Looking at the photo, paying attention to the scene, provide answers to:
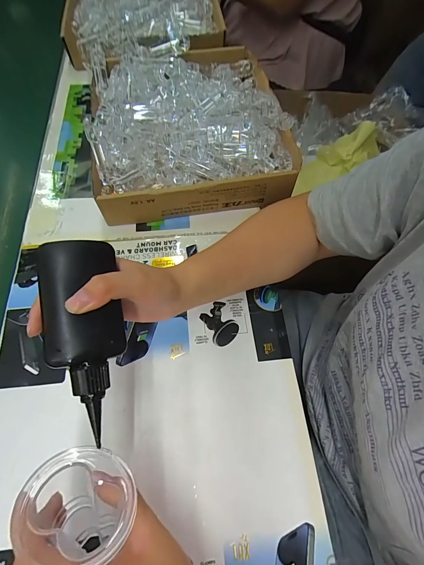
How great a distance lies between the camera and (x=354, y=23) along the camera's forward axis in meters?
0.755

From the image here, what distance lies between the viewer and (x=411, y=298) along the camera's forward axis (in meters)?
0.257

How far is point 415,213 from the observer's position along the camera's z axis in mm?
257

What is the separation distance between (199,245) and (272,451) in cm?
26.5

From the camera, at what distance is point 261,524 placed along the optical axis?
0.274m

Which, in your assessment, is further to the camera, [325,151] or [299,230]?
[325,151]

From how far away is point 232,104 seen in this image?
1.366ft

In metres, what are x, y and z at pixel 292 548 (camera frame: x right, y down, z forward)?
(0.073, 0.239, 0.267)

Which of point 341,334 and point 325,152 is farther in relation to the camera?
point 325,152

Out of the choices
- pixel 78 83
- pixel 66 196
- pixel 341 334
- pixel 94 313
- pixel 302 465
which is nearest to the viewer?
pixel 94 313

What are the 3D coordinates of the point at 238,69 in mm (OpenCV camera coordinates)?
(46, -373, 519)

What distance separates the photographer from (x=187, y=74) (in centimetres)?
47.0

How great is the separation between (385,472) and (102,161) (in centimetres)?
46.8

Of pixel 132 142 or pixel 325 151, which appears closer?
pixel 132 142

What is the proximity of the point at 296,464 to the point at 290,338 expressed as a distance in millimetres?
222

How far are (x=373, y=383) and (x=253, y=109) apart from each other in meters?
0.385

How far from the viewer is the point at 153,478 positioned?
0.292 metres

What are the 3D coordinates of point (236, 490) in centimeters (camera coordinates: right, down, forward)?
(2.4, 20.4, 29.1)

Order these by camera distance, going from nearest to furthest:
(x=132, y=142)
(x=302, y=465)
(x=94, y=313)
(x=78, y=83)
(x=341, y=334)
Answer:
(x=94, y=313), (x=302, y=465), (x=341, y=334), (x=132, y=142), (x=78, y=83)

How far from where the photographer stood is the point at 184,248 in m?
0.413

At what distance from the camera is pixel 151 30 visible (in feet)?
1.709

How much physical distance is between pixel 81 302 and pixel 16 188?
1.434 metres

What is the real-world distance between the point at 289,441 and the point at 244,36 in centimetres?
92.0
